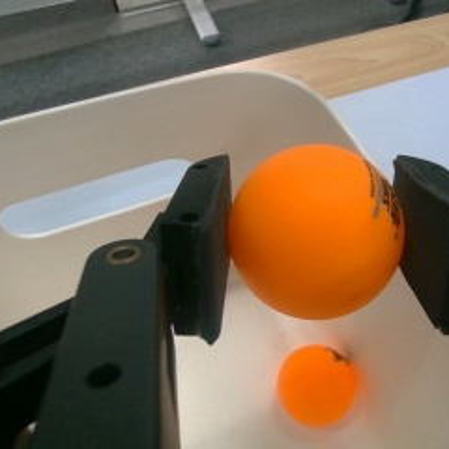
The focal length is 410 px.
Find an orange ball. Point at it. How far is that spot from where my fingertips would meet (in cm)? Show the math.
Where the fingertips would meet: pixel (303, 207), depth ≈ 10.8 cm
Orange ball: pixel (317, 376), depth ≈ 21.3 cm
Forward = object depth − fingertip depth = 21.3 − 10.8 = 10.5 cm
Right of the fingertips ≈ 1.2 cm
Down from the fingertips ≈ 8.4 cm
Distance = √(forward² + right² + down²) = √(10.5² + 1.2² + 8.4²) = 13.5 cm
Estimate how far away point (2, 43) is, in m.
1.420
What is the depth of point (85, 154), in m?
0.154
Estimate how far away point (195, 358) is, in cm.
23.8
